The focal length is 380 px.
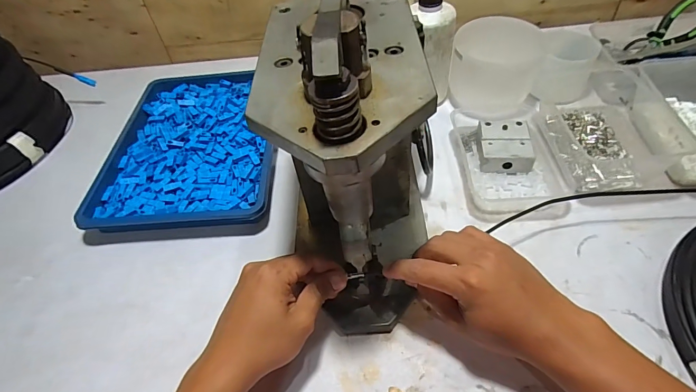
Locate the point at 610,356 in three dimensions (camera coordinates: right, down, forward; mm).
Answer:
(188, 115, 272)

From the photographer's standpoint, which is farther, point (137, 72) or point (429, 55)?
point (137, 72)

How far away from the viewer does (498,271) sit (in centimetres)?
29.4

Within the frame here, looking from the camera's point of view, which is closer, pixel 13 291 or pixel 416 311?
pixel 416 311

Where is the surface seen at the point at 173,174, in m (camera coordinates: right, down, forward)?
(-0.248, -0.031, 0.536)

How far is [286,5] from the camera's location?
1.243 ft

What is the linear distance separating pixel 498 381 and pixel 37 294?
502 millimetres

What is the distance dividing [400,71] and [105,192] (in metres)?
0.434

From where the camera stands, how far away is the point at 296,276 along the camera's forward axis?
0.323 metres

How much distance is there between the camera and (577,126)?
1.701 feet

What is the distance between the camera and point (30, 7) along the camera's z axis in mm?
786

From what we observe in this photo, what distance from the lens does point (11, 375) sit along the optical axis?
0.368 meters

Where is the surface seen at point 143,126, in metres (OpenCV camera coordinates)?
(-0.317, -0.108, 0.586)

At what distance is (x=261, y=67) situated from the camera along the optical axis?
0.304m

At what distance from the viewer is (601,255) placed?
0.406m

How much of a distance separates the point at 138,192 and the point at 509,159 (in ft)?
1.613

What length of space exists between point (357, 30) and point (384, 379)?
295mm

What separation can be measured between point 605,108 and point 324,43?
512 millimetres

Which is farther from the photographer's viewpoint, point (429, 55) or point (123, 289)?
point (429, 55)

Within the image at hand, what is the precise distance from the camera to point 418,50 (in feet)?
0.976

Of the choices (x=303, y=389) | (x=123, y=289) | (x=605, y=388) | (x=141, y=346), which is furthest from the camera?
(x=123, y=289)

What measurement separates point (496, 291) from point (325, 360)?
0.178 meters

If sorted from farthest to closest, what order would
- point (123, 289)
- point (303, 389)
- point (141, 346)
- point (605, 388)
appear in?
1. point (123, 289)
2. point (141, 346)
3. point (303, 389)
4. point (605, 388)
